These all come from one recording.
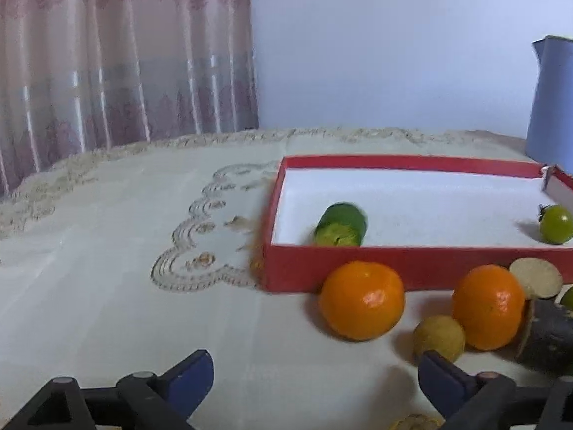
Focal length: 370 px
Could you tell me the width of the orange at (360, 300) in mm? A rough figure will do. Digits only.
46

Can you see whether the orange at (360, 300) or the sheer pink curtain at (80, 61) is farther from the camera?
sheer pink curtain

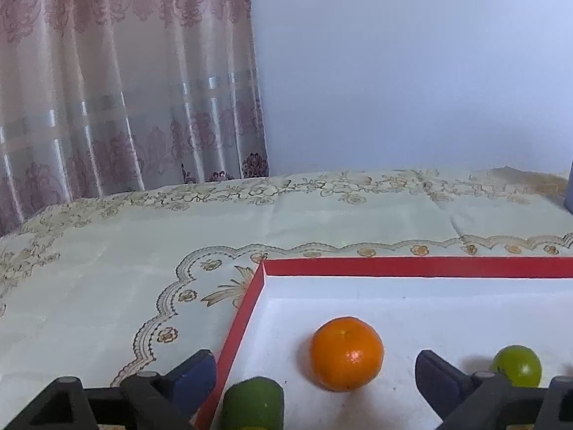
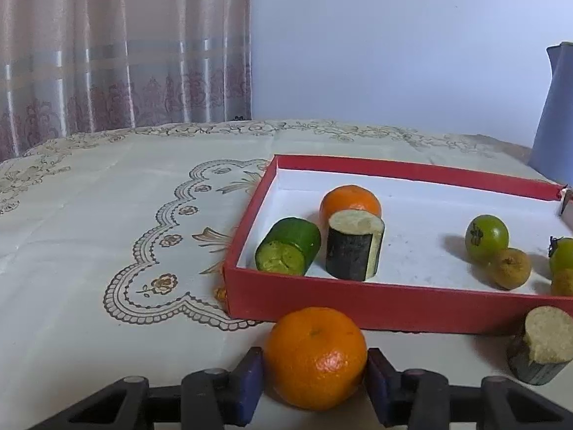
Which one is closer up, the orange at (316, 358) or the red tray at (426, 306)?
orange

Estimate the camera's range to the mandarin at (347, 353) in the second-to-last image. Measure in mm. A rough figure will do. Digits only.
200

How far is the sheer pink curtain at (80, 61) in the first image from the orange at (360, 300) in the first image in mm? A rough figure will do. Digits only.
919

